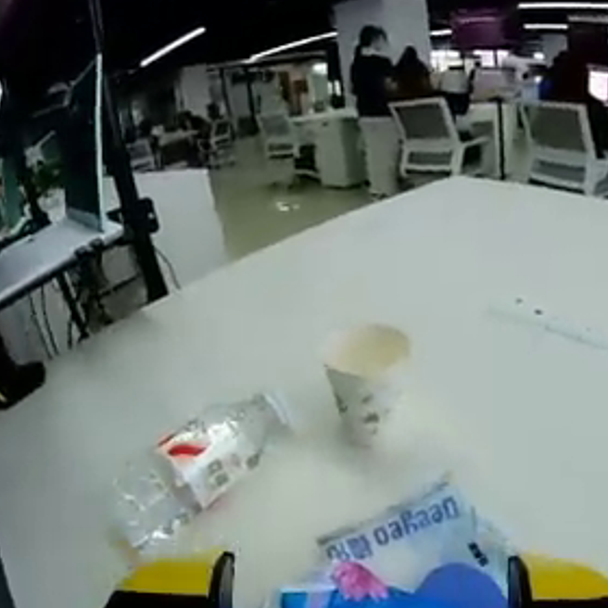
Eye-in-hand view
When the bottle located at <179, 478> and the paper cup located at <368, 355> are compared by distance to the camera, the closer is the bottle.
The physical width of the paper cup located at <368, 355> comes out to 54 mm.
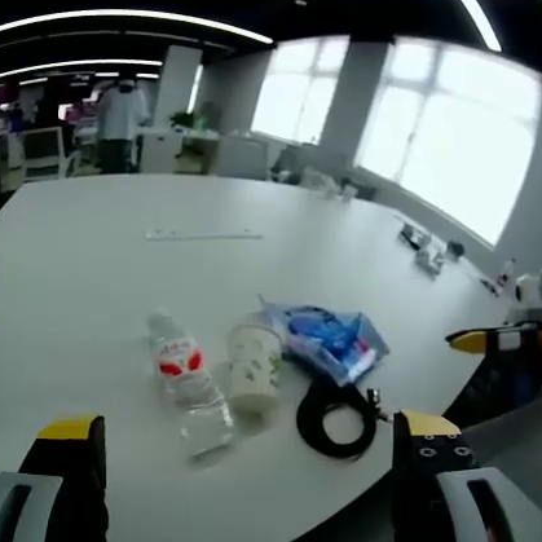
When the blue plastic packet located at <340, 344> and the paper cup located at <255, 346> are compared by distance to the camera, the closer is the paper cup.
